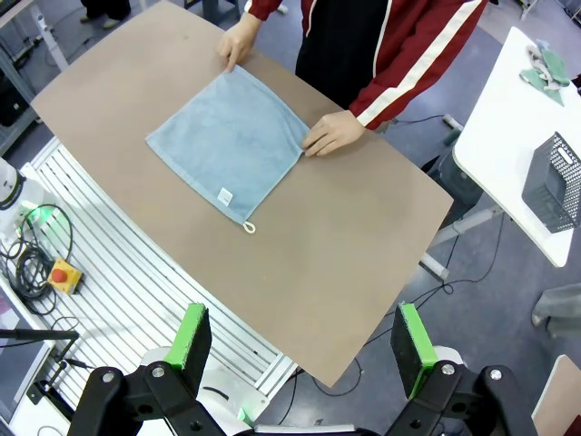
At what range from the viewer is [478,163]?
0.91m

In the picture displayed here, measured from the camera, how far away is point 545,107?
3.541ft

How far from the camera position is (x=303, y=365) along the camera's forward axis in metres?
0.68

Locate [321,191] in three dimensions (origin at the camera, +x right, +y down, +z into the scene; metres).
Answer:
(0.073, -0.079, 0.797)

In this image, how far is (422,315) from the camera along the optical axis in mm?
1651

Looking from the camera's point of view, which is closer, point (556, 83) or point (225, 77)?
point (225, 77)

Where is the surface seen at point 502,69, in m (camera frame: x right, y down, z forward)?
(0.900, -0.659, 1.089)

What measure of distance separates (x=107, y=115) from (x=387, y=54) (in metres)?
0.76

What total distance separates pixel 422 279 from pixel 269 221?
49.94 inches

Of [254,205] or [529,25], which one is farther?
[529,25]

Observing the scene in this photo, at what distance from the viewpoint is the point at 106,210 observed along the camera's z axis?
845mm

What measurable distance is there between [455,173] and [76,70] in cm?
161.9

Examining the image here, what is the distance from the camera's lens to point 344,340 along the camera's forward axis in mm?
703

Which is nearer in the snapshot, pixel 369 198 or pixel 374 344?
pixel 369 198

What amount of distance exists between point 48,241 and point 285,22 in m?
2.16

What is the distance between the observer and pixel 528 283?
180.3 centimetres

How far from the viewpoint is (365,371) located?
1534 millimetres
